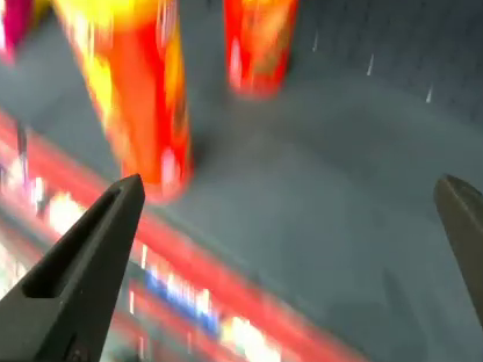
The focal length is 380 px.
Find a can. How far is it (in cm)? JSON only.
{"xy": [260, 11], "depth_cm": 34.1}
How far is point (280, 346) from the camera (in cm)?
30.1
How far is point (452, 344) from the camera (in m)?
0.29
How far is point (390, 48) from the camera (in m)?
0.42
